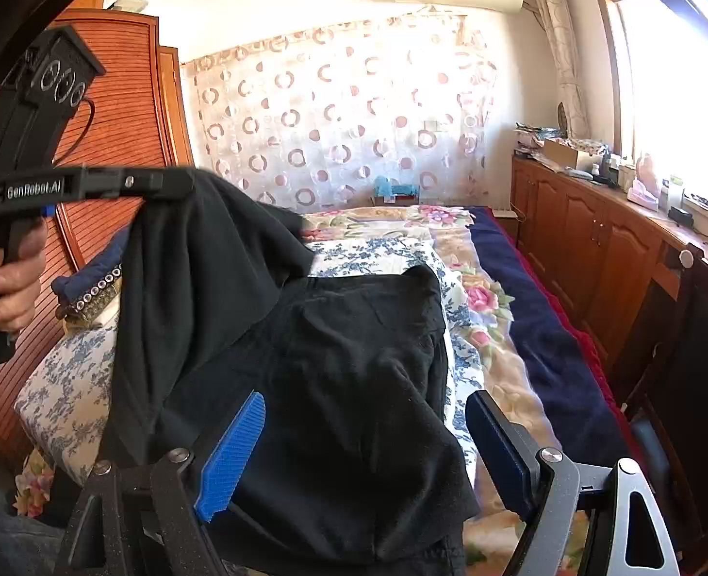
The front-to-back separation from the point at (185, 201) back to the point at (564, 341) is 34.3 cm.
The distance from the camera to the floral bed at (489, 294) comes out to 73.1 cm.
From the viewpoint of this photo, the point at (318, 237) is 127.2 cm away.
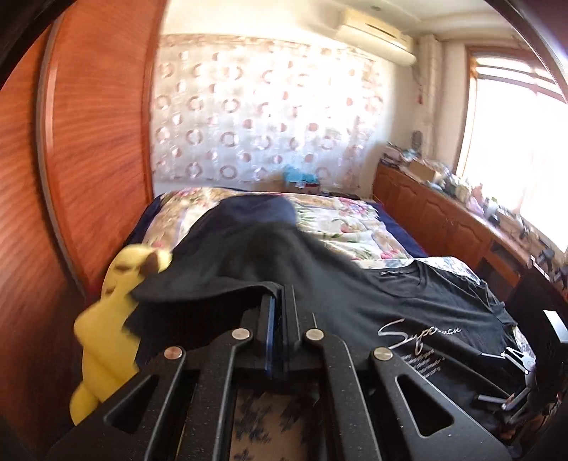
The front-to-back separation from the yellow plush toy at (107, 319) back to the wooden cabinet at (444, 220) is 105.3 cm.
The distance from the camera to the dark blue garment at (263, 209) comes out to 30.9 cm.
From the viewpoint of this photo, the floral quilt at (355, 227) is 114.9 cm away.
